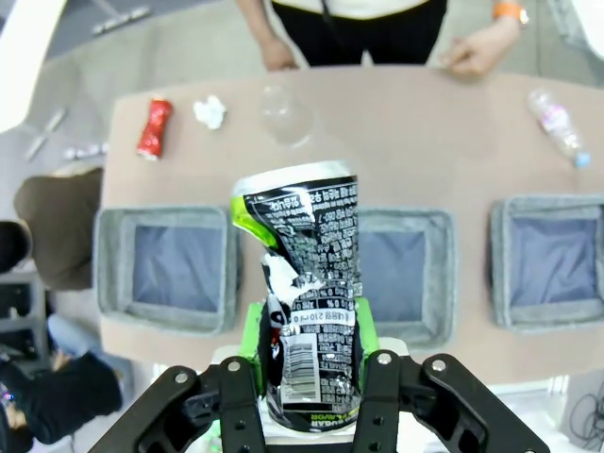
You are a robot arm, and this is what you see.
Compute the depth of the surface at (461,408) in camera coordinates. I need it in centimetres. 8.1cm
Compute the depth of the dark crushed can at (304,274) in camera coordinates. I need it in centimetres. 12.2cm
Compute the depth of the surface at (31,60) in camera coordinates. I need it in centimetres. 108.9cm
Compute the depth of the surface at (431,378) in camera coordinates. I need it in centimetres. 9.3cm
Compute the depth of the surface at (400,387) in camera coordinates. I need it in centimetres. 9.7cm
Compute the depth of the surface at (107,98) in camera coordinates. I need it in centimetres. 182.7cm
